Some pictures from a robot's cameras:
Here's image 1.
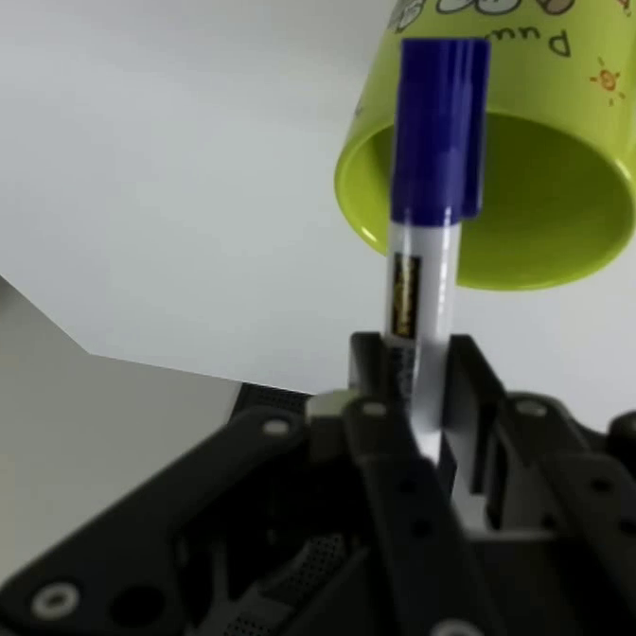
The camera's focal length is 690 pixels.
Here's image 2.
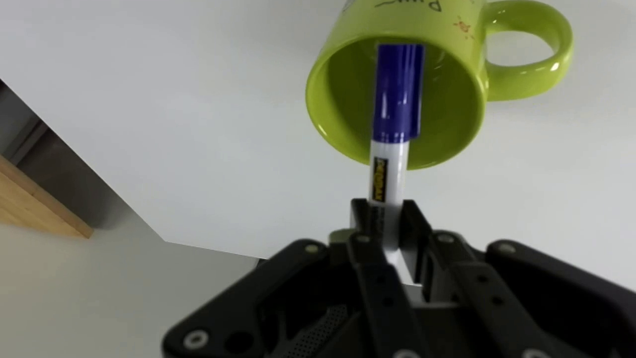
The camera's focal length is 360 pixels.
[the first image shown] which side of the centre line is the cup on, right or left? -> right
